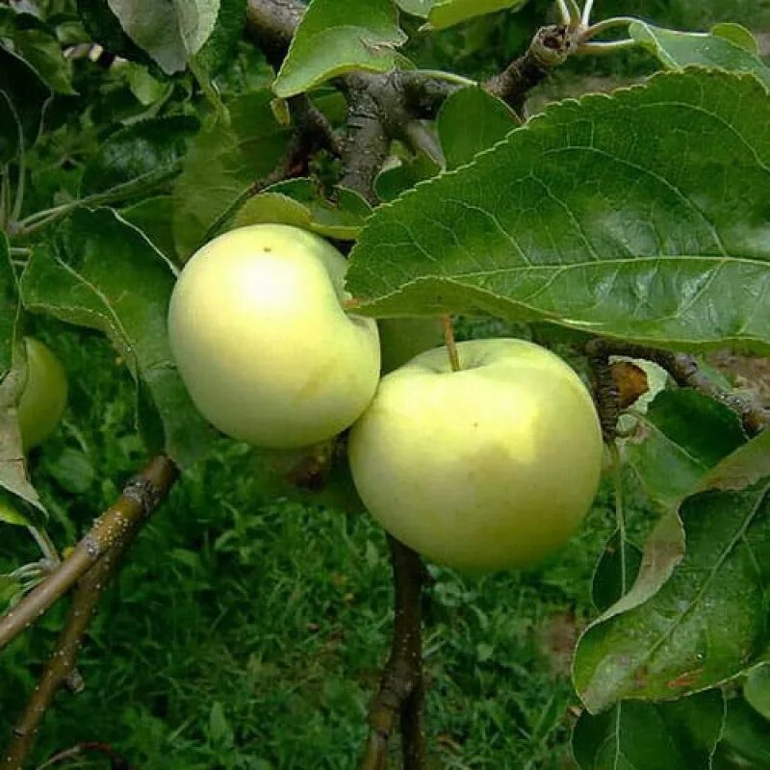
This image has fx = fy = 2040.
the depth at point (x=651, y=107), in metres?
Point (x=651, y=107) sits about 0.484 metres away.

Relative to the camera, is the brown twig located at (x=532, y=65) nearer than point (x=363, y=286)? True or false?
false

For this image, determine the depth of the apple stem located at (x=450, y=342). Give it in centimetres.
Estimated at 57.2 centimetres.

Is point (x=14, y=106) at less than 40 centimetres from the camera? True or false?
false

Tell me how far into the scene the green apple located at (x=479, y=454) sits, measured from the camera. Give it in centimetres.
Close to 54.7 centimetres.

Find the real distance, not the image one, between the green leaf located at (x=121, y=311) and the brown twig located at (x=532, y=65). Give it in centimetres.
That's roughly 14.5 centimetres.

